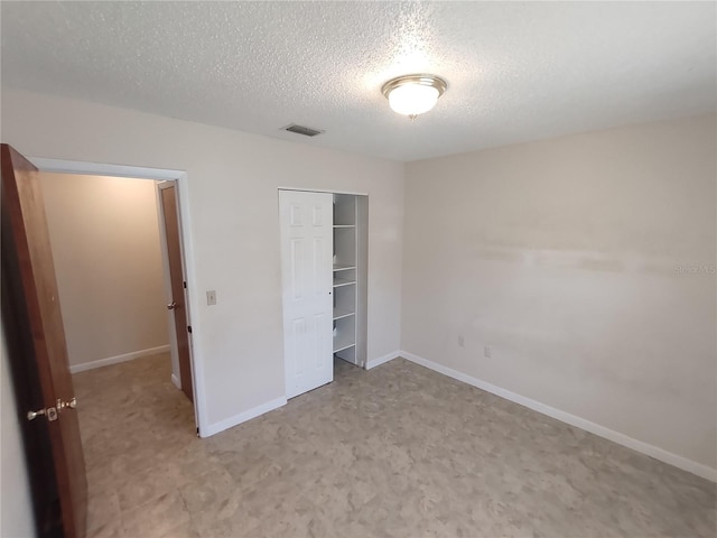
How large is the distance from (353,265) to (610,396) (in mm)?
2654

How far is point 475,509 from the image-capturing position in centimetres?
201

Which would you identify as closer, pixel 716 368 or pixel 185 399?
pixel 716 368

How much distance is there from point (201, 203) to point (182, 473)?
1949 mm

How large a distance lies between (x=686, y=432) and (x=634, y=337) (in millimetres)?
696

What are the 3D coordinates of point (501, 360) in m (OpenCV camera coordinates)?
(1.44, 0.92, 3.28)

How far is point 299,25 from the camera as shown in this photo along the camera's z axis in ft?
3.88

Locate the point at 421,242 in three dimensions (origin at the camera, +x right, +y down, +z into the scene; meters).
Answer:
(0.75, -0.31, 3.83)

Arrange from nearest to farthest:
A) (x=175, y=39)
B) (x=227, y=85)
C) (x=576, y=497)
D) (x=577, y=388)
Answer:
(x=175, y=39) < (x=227, y=85) < (x=576, y=497) < (x=577, y=388)

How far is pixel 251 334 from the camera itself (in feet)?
9.40

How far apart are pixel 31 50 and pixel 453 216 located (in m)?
3.23

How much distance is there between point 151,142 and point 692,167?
361 cm

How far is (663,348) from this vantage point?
236 centimetres

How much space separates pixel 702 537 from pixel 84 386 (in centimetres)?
519

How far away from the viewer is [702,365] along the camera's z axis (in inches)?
87.4

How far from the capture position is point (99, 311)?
396 centimetres

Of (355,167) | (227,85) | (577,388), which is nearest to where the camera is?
(227,85)

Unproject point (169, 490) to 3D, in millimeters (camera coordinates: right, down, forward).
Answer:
(-1249, 1464, 2154)

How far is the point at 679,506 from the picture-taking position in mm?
2037

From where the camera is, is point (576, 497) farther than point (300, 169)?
No

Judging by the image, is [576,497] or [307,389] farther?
[307,389]

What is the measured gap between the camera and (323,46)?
1.33m

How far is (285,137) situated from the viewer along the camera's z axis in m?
2.75
